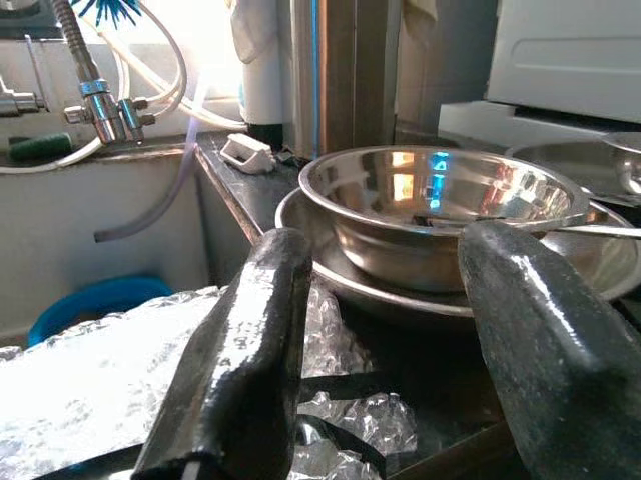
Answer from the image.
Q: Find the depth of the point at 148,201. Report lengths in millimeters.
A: Roughly 517 mm.
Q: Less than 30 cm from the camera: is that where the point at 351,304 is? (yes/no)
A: Yes.
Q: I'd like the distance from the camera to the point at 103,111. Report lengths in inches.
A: Roughly 13.0 in.
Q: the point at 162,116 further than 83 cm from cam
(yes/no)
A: No.
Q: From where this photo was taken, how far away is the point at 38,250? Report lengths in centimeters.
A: Roughly 48.4 cm.
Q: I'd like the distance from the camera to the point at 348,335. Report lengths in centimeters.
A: Roughly 15.8 cm.
